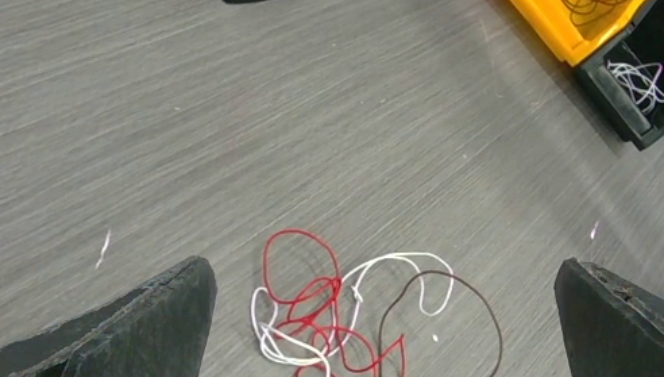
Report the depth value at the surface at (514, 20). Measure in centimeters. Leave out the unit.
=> 63.9
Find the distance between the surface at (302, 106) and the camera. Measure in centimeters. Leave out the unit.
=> 47.5
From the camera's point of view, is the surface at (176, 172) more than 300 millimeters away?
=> yes
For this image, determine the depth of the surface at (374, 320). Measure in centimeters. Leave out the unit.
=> 42.7
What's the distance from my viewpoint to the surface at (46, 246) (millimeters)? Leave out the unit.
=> 361
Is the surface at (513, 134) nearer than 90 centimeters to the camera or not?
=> yes
